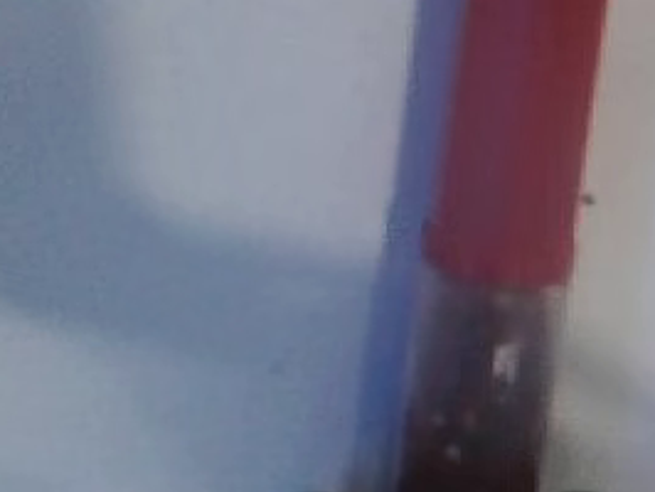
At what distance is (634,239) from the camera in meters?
0.11

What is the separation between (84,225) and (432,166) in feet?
0.10

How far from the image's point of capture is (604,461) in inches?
4.64

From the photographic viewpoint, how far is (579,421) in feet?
0.38

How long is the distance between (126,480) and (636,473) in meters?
0.05

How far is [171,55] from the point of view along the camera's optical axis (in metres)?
0.10

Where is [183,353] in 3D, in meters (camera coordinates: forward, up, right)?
(0.115, -0.010, -0.013)

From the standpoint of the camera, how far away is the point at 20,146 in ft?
0.35

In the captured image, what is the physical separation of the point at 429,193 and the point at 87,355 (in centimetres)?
3.5

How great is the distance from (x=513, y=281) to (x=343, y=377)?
0.02 metres

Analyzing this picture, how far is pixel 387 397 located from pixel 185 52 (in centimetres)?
3.7

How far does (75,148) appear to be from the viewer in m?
0.11

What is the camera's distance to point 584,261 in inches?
4.36

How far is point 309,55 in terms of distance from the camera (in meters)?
0.10

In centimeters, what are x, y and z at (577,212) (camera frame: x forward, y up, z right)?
(10.1, 0.3, 2.1)

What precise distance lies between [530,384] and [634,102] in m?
0.03

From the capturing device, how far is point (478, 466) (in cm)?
10.5

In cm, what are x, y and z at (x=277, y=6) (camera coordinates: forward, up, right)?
(10.3, 2.0, -0.4)
